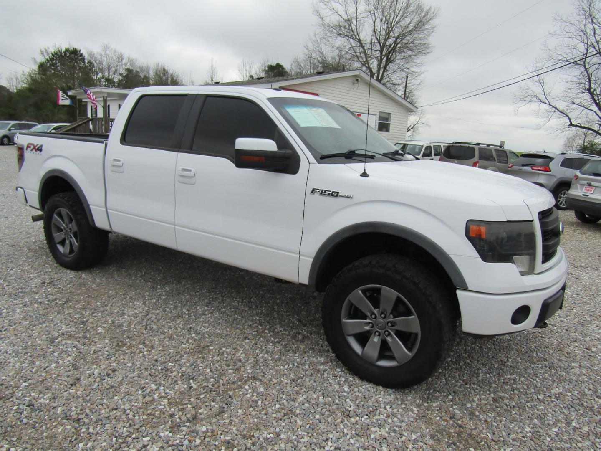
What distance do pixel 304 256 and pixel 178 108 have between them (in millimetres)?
1861

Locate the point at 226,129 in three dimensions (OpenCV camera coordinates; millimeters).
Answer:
(-596, -774, 3246)

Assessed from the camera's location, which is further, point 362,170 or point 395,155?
point 395,155

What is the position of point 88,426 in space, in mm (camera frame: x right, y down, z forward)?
(-1159, 1097, 2207)

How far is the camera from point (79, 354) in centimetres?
288

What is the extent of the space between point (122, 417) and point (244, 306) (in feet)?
5.24

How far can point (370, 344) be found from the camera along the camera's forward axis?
263 centimetres

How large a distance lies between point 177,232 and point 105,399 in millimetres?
1414

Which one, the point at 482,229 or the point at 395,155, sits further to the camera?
the point at 395,155

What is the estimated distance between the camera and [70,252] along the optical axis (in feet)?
14.5

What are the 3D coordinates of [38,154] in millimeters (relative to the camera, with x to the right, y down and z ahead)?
(-2906, -789, 4477)

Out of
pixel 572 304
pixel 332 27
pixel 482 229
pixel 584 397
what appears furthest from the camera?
pixel 332 27

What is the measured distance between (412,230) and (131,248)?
4.19 metres

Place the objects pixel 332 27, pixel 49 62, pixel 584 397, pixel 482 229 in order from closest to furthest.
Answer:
pixel 482 229 < pixel 584 397 < pixel 332 27 < pixel 49 62

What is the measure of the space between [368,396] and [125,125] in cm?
321

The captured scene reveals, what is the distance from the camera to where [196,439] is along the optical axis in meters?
2.16

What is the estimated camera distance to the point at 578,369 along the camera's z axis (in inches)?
119

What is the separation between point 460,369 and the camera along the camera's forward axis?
9.64ft

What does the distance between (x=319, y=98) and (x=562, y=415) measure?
3.00 m

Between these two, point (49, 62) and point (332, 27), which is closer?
point (332, 27)

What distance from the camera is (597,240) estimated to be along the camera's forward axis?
760 centimetres

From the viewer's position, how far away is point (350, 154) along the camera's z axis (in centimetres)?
296

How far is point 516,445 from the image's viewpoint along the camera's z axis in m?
2.23
